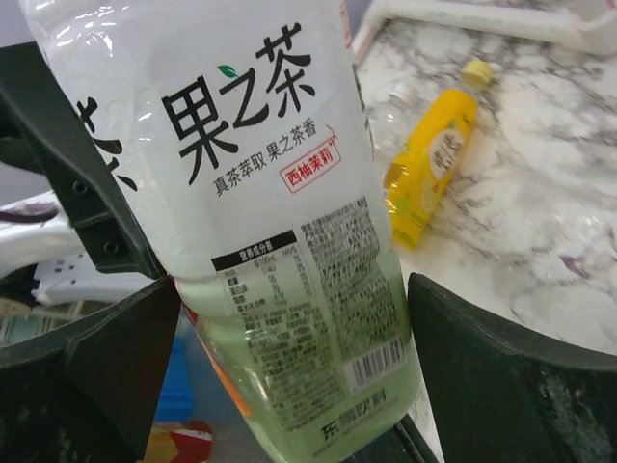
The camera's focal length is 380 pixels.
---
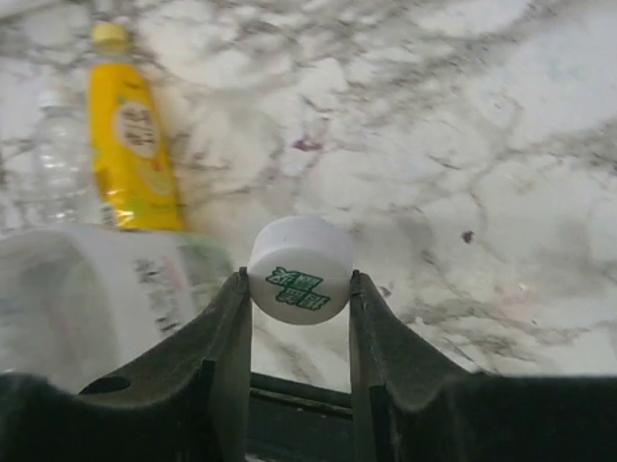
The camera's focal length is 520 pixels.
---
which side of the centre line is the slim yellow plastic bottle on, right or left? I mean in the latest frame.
left
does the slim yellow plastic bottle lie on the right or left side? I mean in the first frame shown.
right
